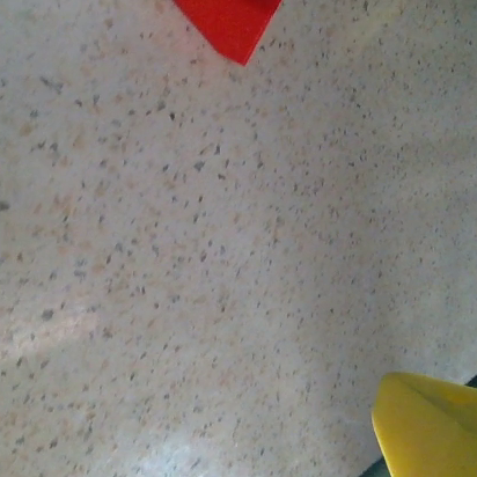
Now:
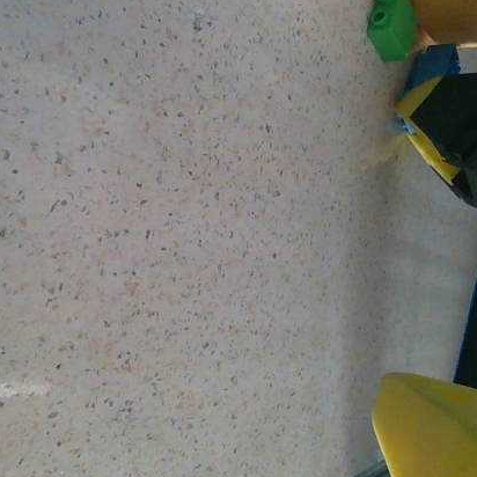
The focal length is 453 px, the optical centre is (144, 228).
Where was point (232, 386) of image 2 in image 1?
out of view
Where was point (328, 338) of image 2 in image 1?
[258, 358]
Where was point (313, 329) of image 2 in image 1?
[214, 366]
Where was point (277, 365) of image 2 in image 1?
[138, 453]
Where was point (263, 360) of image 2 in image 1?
[96, 465]
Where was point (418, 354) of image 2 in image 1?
[467, 282]
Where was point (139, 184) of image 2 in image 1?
out of view
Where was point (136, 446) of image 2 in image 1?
out of view
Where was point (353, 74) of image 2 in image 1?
out of view
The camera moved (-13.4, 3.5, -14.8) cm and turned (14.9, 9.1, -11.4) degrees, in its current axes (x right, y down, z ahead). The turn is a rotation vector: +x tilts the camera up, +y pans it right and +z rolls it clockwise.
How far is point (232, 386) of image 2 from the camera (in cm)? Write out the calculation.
Match in image 1: out of view, so can't triangulate
Depth ≈ 25.7 cm
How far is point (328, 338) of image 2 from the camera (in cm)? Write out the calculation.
Match in image 1: (258, 358)
Lens distortion: small
Corrected for the turn = (258, 358) rotated by (-14.9, -9.1, 11.4) degrees = (150, 509)
Disparity in x = 150 - 328 = -178 px
Pixels from centre = 150 - 144 = 6 px
Depth = (focal length × move right - pixels from centre × move ahead) / disparity = (453 × (-13.4) - 6 × (-14.8)) / (-178) = (-6070.2 - (-88.8)) / (-178) = -5981.4 / (-178) = 33.6 cm
